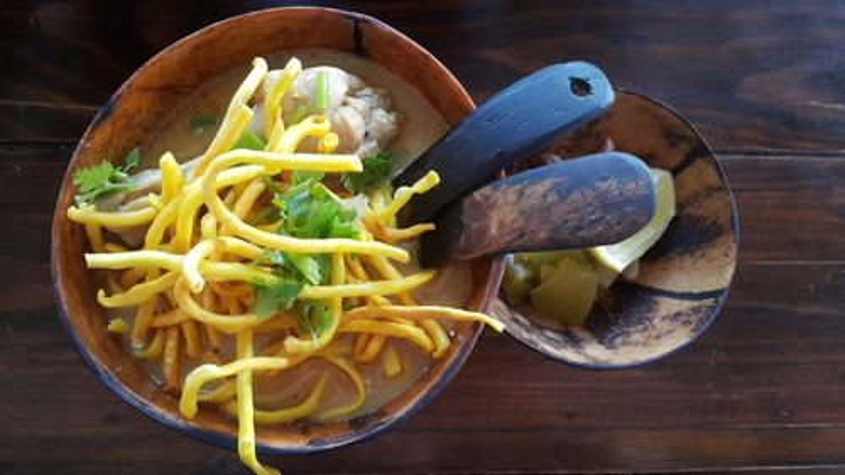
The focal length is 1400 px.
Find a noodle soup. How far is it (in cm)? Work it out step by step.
Location: (278, 247)
Edges: (271, 470), (281, 54)
Apparent size = √((281 - 271)² + (470 - 54)²) = 416 px
Physical size ≈ 16.5 cm
Depth = focal length · physical size / apparent size = 1400 · 16.5 / 416 = 55.5 cm
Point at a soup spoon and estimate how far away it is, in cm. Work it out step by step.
Location: (529, 193)
Edges: (404, 217), (637, 159)
Apparent size = √((637 - 404)² + (217 - 159)²) = 240 px
Physical size ≈ 9.1 cm
Depth = focal length · physical size / apparent size = 1400 · 9.1 / 240 = 53.1 cm
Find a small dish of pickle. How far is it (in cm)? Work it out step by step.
Location: (639, 267)
Edges: (568, 362), (700, 136)
Apparent size = √((700 - 568)² + (362 - 136)²) = 262 px
Physical size ≈ 12.1 cm
Depth = focal length · physical size / apparent size = 1400 · 12.1 / 262 = 64.7 cm
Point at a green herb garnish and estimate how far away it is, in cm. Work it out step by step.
Location: (305, 223)
Edges: (284, 308), (321, 174)
Apparent size = √((321 - 284)² + (308 - 174)²) = 139 px
Physical size ≈ 5.3 cm
Depth = focal length · physical size / apparent size = 1400 · 5.3 / 139 = 53.4 cm
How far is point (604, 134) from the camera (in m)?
0.654
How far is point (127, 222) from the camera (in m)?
0.548
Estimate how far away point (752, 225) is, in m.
0.689
